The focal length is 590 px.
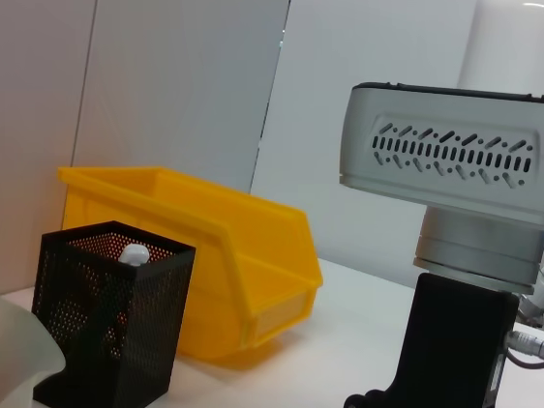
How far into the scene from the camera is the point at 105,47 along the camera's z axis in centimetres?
56.4

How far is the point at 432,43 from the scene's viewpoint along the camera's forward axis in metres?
0.816

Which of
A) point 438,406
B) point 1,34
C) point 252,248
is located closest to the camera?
point 438,406

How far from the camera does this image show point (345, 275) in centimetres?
82.5

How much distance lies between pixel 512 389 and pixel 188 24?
20.08 inches

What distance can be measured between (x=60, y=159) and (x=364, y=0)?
50.6 centimetres

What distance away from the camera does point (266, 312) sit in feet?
1.547

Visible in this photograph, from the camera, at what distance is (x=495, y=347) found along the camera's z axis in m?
0.255

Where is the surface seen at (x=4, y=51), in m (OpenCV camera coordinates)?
(-0.210, -0.120, 0.467)

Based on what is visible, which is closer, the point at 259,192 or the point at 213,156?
the point at 213,156

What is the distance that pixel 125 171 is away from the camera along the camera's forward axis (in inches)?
23.07

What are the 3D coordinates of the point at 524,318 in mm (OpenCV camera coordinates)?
(834, 380, 1965)

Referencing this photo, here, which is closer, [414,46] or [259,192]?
[414,46]

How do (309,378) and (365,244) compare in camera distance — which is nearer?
(309,378)

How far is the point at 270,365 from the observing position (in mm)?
505

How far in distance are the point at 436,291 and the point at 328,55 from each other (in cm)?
65.7

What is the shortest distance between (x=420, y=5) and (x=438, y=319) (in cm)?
65.4

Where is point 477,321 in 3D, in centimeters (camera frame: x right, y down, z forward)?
(8.9, 5.1, 25.7)

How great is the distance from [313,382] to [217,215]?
19.5 cm

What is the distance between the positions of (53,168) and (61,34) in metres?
0.120

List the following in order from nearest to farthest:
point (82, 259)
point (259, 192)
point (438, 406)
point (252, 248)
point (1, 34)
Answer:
1. point (438, 406)
2. point (82, 259)
3. point (1, 34)
4. point (252, 248)
5. point (259, 192)

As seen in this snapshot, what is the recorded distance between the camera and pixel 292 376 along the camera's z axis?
1.627 ft

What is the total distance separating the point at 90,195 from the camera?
51.1 cm
